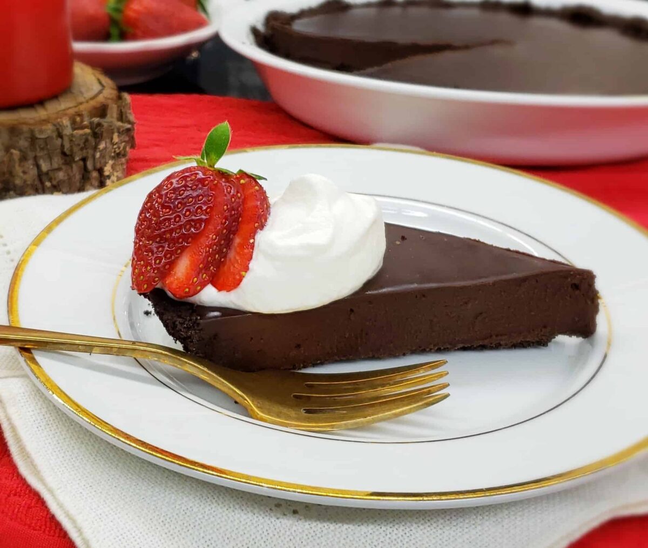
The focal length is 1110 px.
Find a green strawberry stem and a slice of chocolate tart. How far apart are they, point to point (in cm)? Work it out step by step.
Green strawberry stem: pixel (216, 150), depth ≈ 26.8 cm
Slice of chocolate tart: pixel (402, 308), depth ≈ 29.4 cm
Difference across the image ≈ 6.1 cm
Depth difference = 29.4 - 26.8 = 2.6 cm
Total distance = √(difference across the image² + depth difference²) = √(6.1² + 2.6²) = 6.6 cm
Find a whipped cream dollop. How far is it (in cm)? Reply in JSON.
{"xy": [308, 250], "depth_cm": 26.8}
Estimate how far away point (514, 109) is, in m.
0.36
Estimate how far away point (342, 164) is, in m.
0.35
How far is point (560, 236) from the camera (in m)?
0.32
